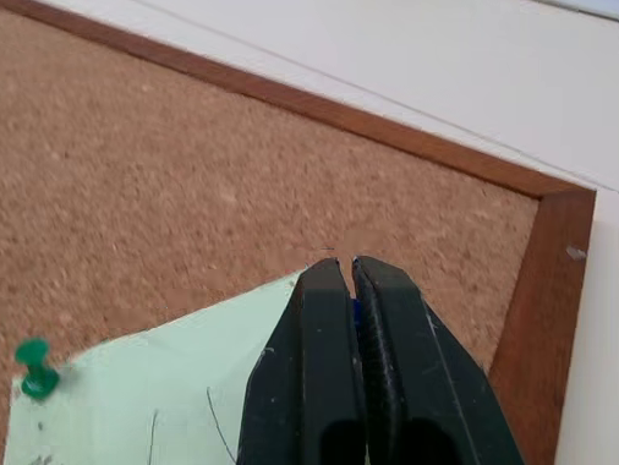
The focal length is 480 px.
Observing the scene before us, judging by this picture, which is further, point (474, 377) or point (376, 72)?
point (376, 72)

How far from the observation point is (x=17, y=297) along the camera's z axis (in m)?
0.127

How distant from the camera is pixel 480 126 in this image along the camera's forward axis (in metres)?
0.241

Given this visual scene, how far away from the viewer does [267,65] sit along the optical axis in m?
0.269

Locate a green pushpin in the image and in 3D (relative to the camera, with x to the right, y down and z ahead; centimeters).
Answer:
(33, 367), at (-6.0, 3.0, 10.3)

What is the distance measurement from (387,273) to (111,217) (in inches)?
3.95

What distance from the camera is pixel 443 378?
0.065 m

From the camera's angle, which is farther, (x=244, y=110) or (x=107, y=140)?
(x=244, y=110)

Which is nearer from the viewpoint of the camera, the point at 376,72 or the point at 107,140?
the point at 107,140

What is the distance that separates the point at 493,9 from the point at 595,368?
1.047 ft

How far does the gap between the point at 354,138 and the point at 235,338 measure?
10.9 centimetres

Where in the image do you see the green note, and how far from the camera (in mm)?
(159,427), 106 mm

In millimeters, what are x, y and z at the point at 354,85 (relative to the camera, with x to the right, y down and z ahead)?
(24, -80, 261)

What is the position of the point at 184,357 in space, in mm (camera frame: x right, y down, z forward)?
(-31, 31, 119)

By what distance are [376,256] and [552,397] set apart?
61 millimetres

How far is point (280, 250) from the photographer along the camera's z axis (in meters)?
0.150

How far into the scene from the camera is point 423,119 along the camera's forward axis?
241 millimetres

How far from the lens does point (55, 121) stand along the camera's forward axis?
0.188 meters

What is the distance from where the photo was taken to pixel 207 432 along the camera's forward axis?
0.348 ft
